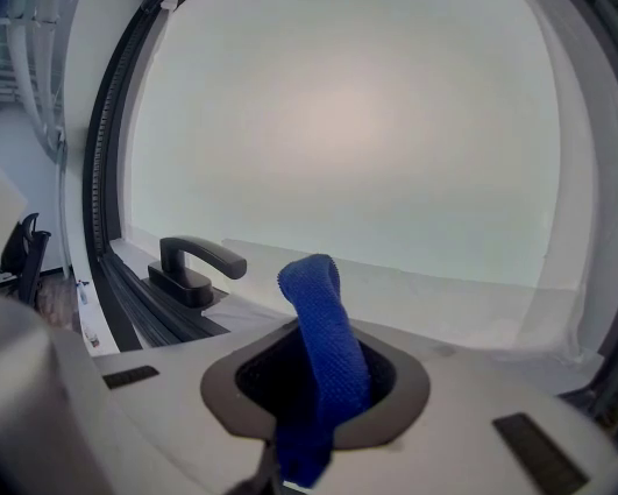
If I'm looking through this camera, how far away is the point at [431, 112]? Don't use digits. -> Sixty-nine millimetres
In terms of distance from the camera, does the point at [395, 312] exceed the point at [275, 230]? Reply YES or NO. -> NO
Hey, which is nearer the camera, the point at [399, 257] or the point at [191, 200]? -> The point at [399, 257]
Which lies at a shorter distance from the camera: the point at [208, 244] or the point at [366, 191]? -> The point at [366, 191]
